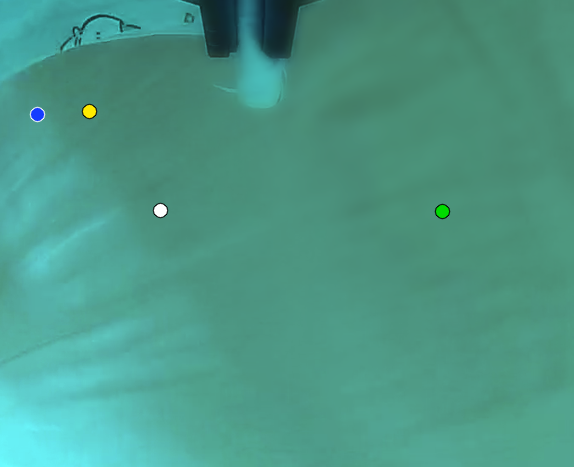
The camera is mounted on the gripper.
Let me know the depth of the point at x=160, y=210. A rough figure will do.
Roughly 0.23 m from the viewpoint.

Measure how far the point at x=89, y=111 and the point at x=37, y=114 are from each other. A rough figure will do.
Around 0.03 m, point to point.

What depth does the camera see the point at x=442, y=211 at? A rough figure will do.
It's roughly 0.20 m from the lens.

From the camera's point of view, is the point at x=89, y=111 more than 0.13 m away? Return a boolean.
true

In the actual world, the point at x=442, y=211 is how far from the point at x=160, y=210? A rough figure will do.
Best guess: 0.12 m.

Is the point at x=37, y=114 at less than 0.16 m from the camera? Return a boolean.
false

